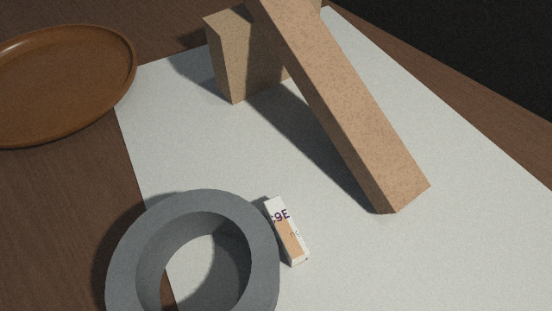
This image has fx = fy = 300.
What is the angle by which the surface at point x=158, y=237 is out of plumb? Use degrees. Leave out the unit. 1
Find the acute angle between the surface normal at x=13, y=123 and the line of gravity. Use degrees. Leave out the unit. 0
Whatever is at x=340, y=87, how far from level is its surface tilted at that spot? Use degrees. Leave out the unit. 25
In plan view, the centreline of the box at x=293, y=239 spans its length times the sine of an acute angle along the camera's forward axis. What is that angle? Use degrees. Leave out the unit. 65
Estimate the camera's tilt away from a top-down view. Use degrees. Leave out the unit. 35
